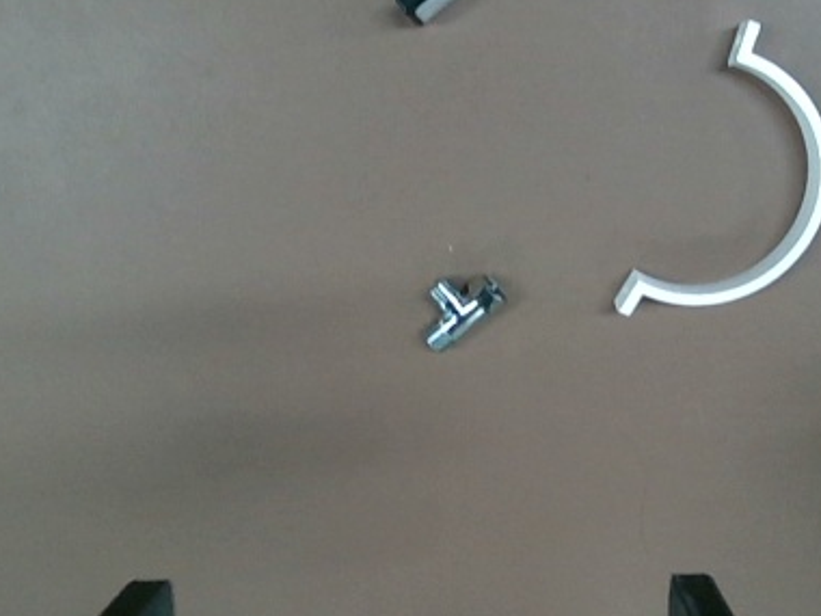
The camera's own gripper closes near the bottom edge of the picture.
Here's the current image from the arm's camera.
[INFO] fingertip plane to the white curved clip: 369 mm.
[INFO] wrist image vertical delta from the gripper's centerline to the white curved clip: Up by 26 mm.
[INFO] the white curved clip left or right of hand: Right.
